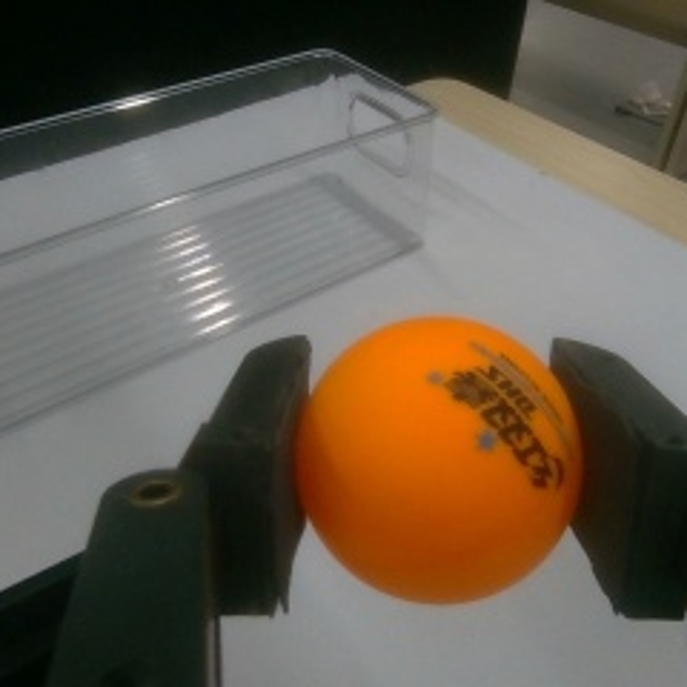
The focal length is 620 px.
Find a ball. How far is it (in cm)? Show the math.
Position in the image: (436, 433)
Edges: (437, 319), (437, 602)
Apparent size = 602 - 319 = 283 px
Actual size ≈ 3.6 cm
Distance from the camera = focal length * actual size / apparent size = 620 * 3.6 / 283 = 7.9 cm
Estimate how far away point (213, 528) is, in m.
0.068
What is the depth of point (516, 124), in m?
0.479
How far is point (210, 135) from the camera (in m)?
0.323
